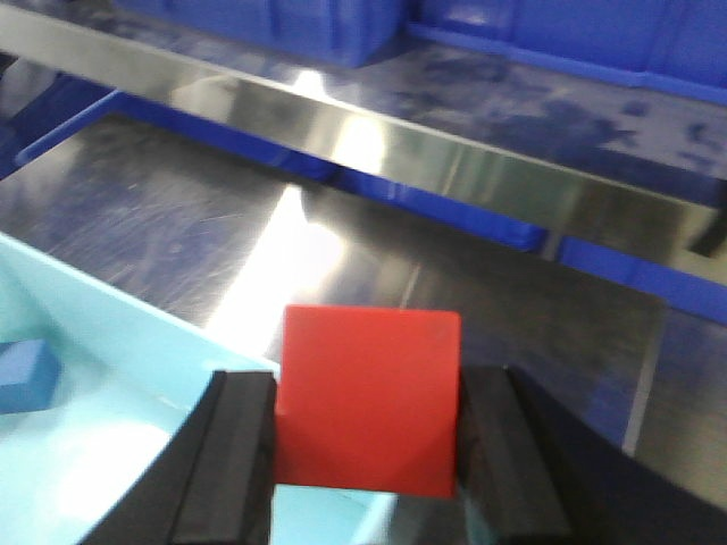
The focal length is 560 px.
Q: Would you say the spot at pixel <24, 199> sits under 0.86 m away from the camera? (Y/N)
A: Y
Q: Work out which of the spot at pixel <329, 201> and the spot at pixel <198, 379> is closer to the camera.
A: The spot at pixel <198, 379> sits closer.
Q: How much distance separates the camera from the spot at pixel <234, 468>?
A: The spot at pixel <234, 468> sits about 0.084 m away.
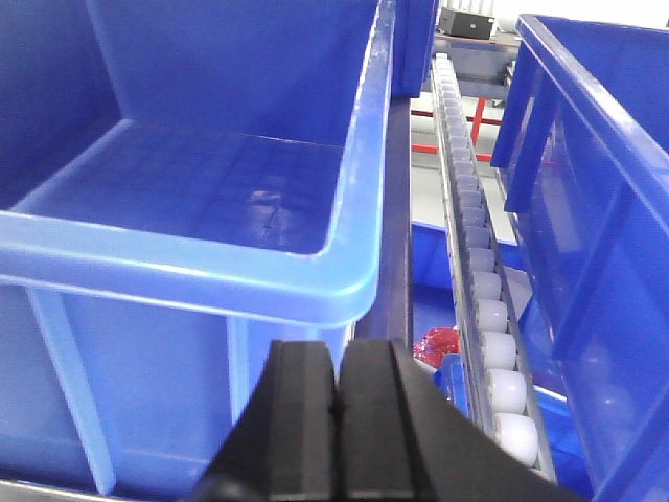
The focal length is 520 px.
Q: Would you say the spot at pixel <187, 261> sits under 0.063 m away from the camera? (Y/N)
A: N
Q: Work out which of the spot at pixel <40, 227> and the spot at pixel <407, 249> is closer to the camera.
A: The spot at pixel <40, 227> sits closer.
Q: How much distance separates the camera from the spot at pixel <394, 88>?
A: The spot at pixel <394, 88> sits about 0.711 m away.
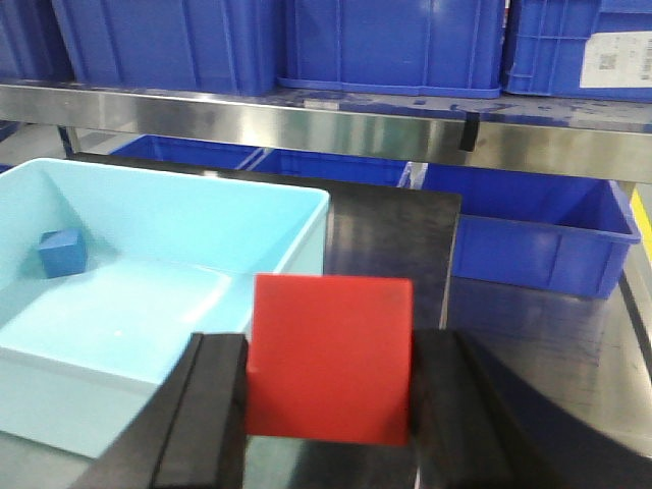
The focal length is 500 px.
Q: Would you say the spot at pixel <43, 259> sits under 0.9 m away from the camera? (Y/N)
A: Y
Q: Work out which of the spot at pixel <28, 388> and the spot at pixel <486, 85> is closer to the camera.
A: The spot at pixel <28, 388> sits closer.
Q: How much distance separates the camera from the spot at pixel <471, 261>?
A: The spot at pixel <471, 261> sits about 1.160 m away.
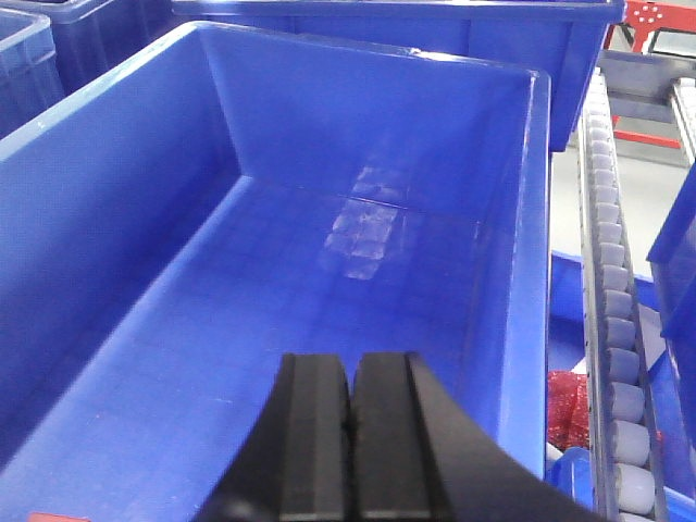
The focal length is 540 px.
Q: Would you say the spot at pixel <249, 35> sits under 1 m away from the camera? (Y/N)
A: Y
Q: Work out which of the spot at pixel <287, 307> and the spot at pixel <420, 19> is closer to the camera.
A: The spot at pixel <287, 307> sits closer.
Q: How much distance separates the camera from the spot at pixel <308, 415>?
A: The spot at pixel <308, 415> sits about 0.091 m away.
